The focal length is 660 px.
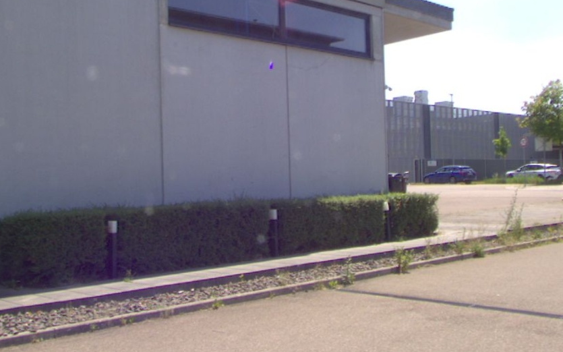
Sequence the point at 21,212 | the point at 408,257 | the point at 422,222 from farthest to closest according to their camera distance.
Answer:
the point at 422,222 → the point at 408,257 → the point at 21,212

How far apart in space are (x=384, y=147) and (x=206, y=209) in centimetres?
615

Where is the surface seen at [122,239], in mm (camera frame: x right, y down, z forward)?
(-2117, 808, 8650)

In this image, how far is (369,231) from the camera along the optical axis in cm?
1234

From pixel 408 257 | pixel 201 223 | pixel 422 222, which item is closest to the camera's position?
pixel 201 223

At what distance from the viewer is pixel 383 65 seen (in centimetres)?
1467

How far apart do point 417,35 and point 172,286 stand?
38.1 feet

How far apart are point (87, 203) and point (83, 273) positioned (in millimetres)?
1490

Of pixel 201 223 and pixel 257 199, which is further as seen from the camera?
pixel 257 199

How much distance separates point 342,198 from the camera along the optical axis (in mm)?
11754

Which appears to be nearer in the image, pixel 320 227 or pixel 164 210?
pixel 164 210

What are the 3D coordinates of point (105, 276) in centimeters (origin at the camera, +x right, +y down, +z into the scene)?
(-232, 126, 856)

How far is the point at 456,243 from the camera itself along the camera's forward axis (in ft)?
40.2

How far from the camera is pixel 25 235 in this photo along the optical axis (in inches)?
304

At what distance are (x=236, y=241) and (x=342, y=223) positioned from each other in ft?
7.83

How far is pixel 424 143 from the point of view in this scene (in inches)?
3121

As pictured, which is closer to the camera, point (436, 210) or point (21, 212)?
point (21, 212)

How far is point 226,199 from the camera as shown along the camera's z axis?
11.4 metres

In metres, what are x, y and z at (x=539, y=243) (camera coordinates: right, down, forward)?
(5.10, 1.28, 13.49)

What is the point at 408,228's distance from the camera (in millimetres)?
13191

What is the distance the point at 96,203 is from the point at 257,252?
2.56 m

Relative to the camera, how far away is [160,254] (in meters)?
9.00

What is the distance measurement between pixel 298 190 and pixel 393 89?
3.65m
